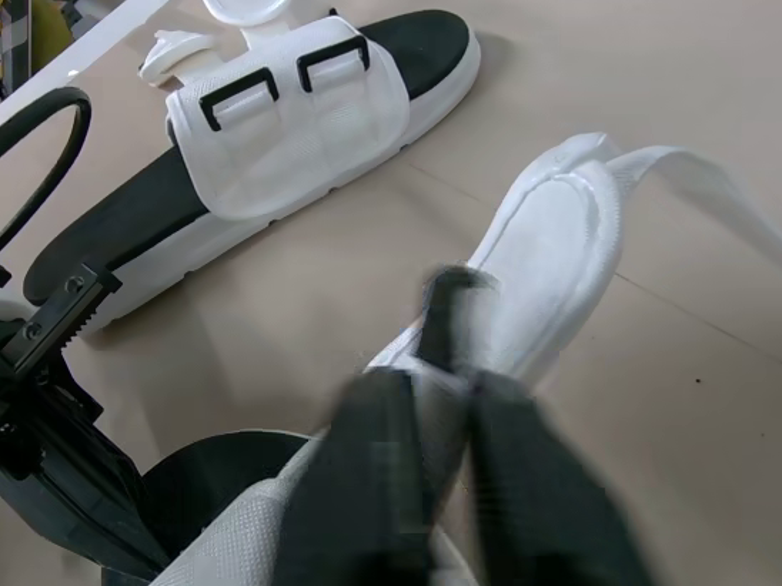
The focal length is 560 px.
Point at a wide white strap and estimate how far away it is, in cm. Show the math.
Position in the image: (306, 107)
Endpoints: (190, 171), (395, 69)
Apparent span = sqrt((395 - 190)^2 + (171 - 69)^2) = 229 px
True span ≈ 10.2 cm
Distance from the camera = focal length * true span / apparent span = 560 * 10.2 / 229 = 24.9 cm
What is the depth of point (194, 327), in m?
0.274
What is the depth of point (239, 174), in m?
0.255
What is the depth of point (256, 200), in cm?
26.7
